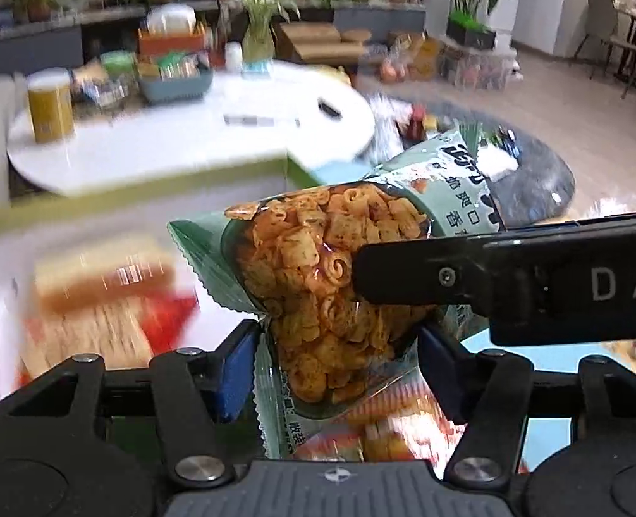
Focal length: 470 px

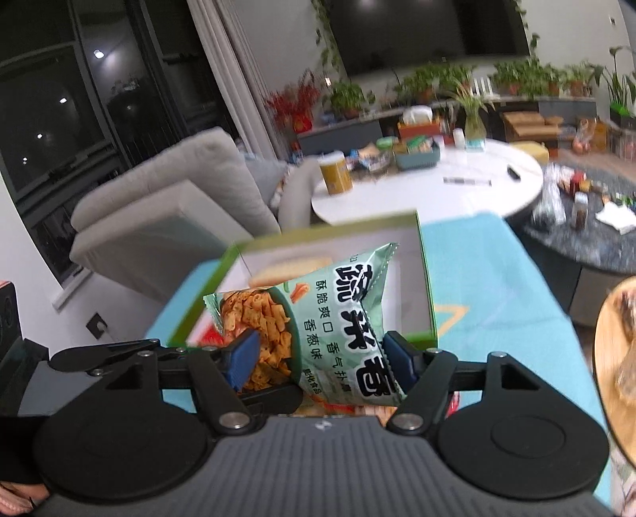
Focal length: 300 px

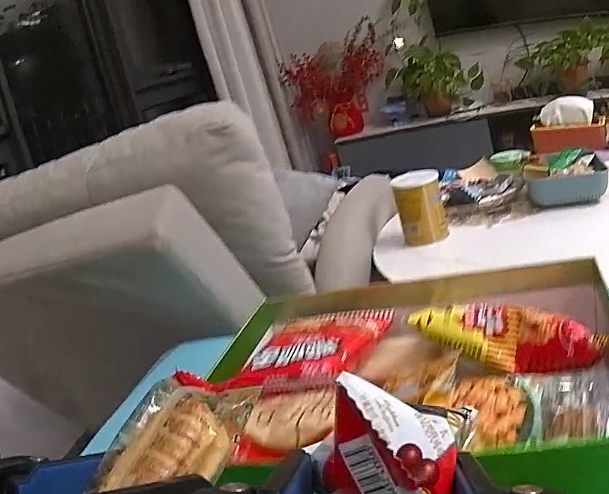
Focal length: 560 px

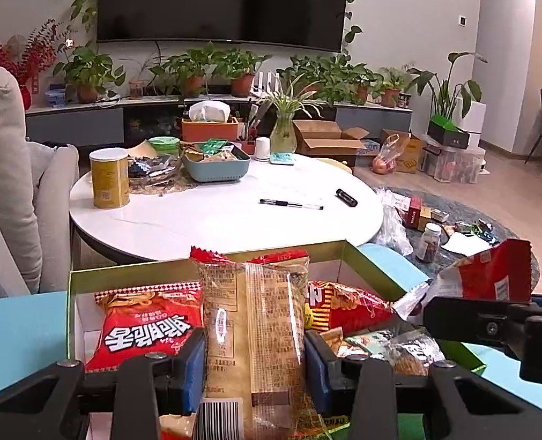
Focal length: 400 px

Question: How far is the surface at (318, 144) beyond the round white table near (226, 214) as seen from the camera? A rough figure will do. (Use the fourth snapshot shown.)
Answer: about 138 cm

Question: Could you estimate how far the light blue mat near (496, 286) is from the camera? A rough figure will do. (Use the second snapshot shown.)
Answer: about 30 cm

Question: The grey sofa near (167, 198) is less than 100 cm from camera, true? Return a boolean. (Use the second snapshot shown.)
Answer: true

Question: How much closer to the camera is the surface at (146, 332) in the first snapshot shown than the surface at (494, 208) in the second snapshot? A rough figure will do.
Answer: 35 cm

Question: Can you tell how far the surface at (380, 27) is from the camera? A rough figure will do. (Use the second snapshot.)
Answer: about 170 cm

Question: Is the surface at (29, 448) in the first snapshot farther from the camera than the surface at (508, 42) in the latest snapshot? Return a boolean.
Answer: false

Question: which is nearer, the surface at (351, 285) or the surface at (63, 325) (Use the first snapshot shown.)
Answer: the surface at (351, 285)

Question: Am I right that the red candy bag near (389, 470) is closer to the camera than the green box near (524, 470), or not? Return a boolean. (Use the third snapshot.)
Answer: true

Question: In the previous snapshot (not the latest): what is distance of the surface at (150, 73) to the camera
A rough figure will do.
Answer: about 210 cm

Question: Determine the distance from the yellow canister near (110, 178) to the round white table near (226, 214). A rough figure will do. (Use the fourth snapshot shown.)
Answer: about 26 cm

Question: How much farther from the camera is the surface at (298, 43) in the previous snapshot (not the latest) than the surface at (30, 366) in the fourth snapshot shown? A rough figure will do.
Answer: 224 cm

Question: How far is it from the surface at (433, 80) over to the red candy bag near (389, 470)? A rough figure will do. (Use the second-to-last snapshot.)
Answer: about 233 cm

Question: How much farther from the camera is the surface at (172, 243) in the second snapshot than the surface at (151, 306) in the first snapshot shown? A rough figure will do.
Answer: 29 cm

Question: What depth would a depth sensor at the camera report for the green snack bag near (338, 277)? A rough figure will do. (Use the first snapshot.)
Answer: about 14 cm

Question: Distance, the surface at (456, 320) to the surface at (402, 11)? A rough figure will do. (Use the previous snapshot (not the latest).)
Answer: about 231 cm

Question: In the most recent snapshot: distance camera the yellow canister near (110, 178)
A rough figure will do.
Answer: about 79 cm

